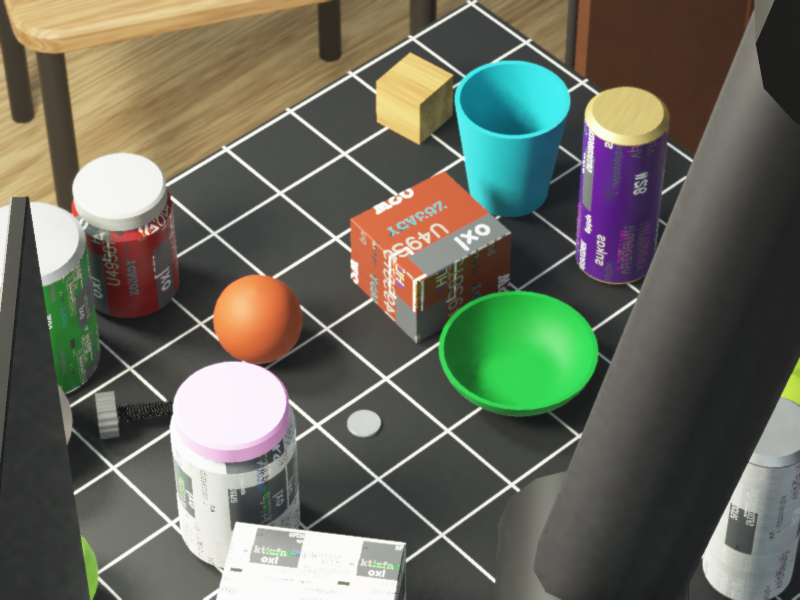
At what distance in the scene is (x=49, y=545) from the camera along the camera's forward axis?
3.685ft

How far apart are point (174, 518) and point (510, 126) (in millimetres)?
379

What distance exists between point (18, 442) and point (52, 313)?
1.735 feet

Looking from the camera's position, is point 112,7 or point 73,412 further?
point 112,7

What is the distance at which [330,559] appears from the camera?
143.7cm

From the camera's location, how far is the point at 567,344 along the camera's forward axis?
5.328 ft

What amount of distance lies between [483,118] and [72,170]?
935 millimetres

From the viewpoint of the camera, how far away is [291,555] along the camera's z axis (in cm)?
143.9

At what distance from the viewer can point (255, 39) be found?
3.119 m

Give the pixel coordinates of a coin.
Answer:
[364, 423]

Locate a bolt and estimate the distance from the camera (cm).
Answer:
(117, 413), 157.5 cm

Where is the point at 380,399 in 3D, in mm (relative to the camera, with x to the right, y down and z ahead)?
(-12, 63, 1608)

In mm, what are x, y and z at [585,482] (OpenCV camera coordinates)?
(93, 92, 1275)

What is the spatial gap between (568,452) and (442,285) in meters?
0.136

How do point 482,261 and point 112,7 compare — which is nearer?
point 482,261

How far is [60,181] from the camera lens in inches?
101.54

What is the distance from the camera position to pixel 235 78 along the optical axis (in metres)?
3.070

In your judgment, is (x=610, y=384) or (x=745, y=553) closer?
(x=610, y=384)

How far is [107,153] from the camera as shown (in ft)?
9.781
